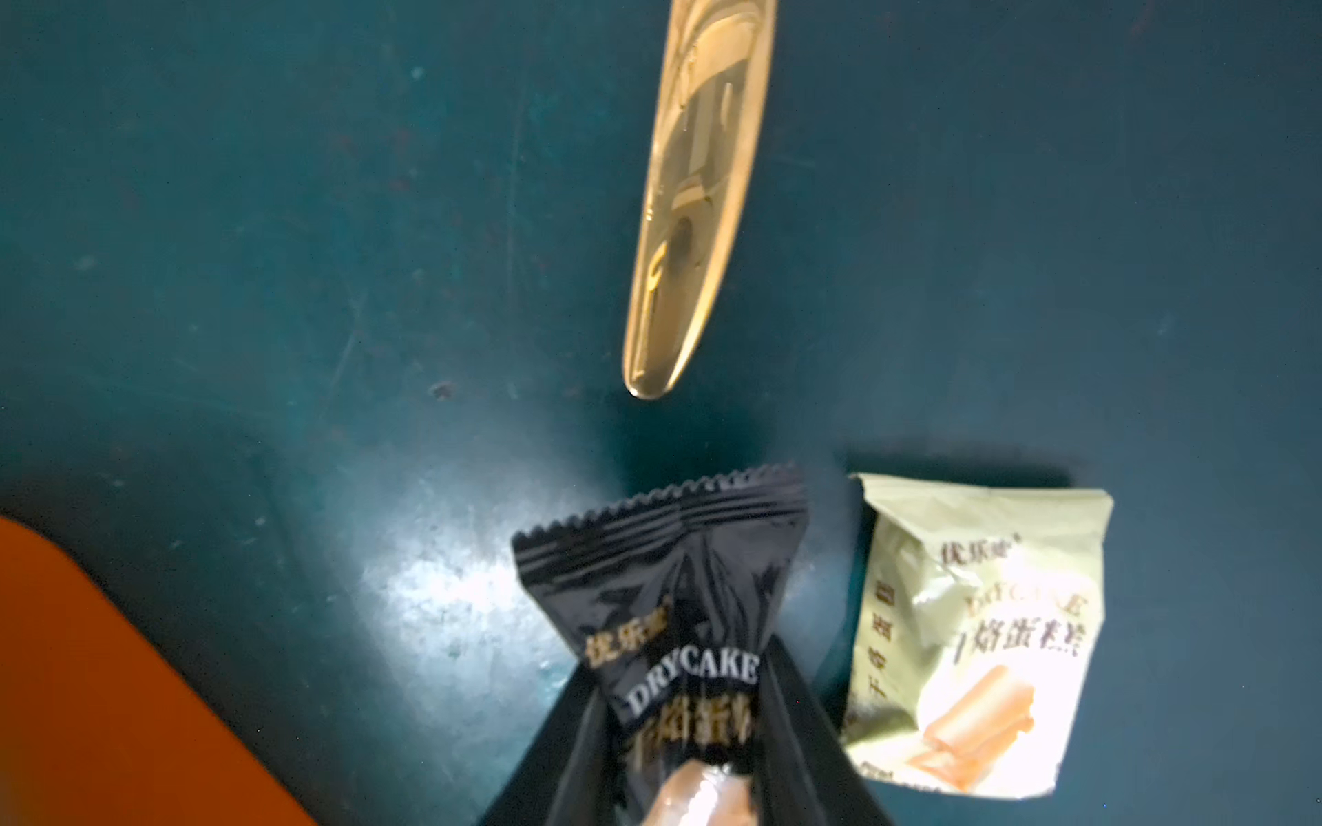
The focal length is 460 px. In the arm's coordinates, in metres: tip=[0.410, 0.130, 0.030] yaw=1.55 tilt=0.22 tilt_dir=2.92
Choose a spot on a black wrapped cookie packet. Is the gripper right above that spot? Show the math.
Black wrapped cookie packet: pixel (666, 594)
Going straight down, the gripper lands at: (690, 674)
Gap right in the picture ≈ -0.006 m
Gap up in the picture ≈ 0.027 m
Picture right, in the arm's axes = (cos(yaw), sin(yaw)) = (cos(1.55), sin(1.55)) = (0.021, 1.000)
Picture up, in the arm's axes = (-sin(yaw), cos(yaw)) = (-1.000, 0.021)
Move = gap right × picture right + gap up × picture up = -0.006 × (0.021, 1.000) + 0.027 × (-1.000, 0.021) = (-0.027, -0.005) m
New position = tip + move = (0.410, 0.130) + (-0.027, -0.005) = (0.383, 0.125) m
Distance to move = √((-0.027)² + (-0.005)²) = 0.027 m
Lined up (within 0.02 m)? 0.027 ≥ 0.02, so no
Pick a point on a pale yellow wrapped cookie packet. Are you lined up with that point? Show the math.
Pale yellow wrapped cookie packet: pixel (980, 643)
Going straight down, the gripper lands at: (690, 674)
Gap right in the picture ≈ 0.060 m
Gap up in the picture ≈ 0.005 m
Picture right, in the arm's axes = (cos(yaw), sin(yaw)) = (cos(1.55), sin(1.55)) = (0.021, 1.000)
Picture up, in the arm's axes = (-sin(yaw), cos(yaw)) = (-1.000, 0.021)
Move = gap right × picture right + gap up × picture up = 0.060 × (0.021, 1.000) + 0.005 × (-1.000, 0.021) = (-0.004, 0.060) m
New position = tip + move = (0.410, 0.130) + (-0.004, 0.060) = (0.406, 0.190) m
Distance to move = √((-0.004)² + 0.060²) = 0.060 m
Lined up (within 0.02 m)? 0.060 ≥ 0.02, so no
